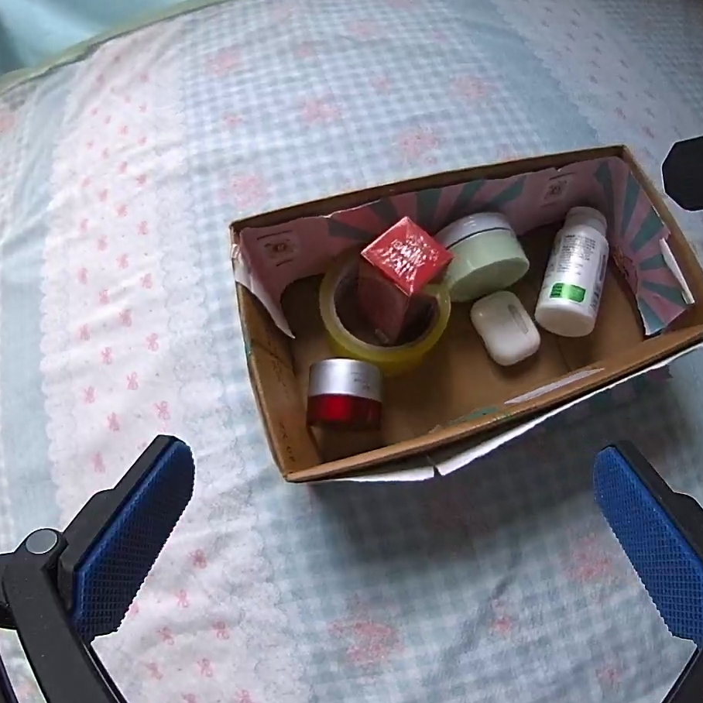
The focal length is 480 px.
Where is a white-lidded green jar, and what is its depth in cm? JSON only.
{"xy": [488, 257], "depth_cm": 33.8}
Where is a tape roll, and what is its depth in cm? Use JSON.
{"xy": [397, 358], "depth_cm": 33.0}
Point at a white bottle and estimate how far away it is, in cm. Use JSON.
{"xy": [574, 278], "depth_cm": 34.8}
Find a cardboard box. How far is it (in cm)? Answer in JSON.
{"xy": [457, 407], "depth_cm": 35.7}
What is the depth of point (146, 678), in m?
0.25
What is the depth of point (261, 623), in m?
0.28
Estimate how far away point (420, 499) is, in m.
0.33
